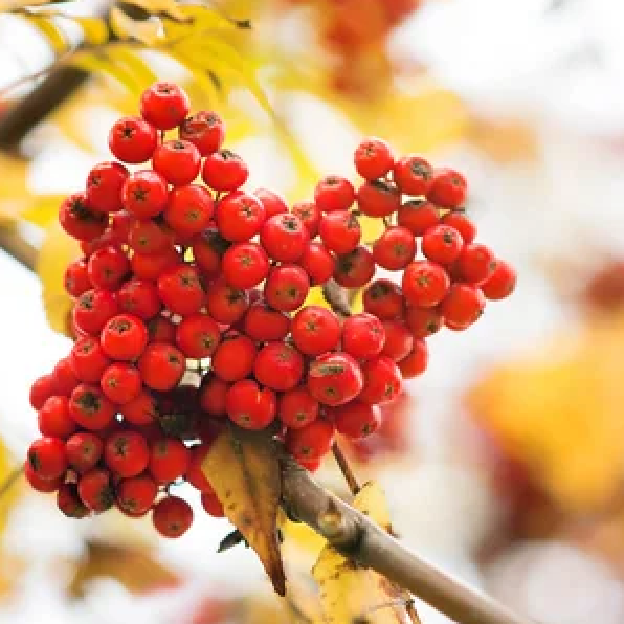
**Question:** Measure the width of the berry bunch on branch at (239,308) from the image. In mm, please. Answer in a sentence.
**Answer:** The real-world width of the berry bunch on branch at (239,308) is close to 88 mm.

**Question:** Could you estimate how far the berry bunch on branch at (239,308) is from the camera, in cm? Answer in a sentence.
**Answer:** The berry bunch on branch at (239,308) lies at roughly 34.6 cm from the camera.

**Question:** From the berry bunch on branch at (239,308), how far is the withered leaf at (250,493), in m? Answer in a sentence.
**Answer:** A string stretched from the berry bunch on branch at (239,308) to the withered leaf at (250,493) would measure 0.036 m.

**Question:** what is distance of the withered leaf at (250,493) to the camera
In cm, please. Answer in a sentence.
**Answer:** The distance from the camera to the withered leaf at (250,493) is 32.8 cm.

